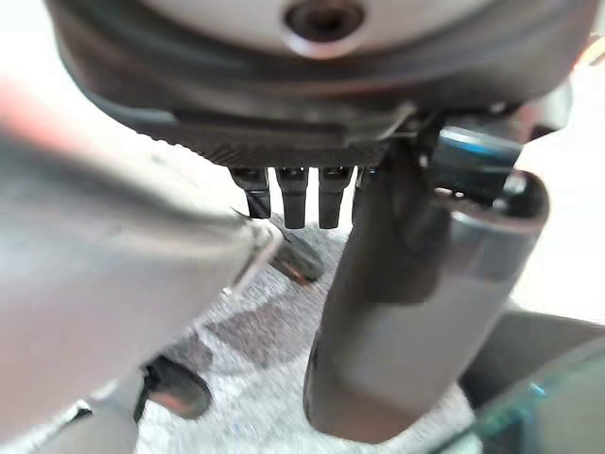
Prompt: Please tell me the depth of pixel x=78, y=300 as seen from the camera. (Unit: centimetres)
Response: 7.8 centimeters

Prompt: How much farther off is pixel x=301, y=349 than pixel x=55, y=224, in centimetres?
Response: 47.4 centimeters

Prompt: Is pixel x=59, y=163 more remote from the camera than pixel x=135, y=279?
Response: nope

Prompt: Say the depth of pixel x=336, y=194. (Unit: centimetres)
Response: 14.7 centimeters

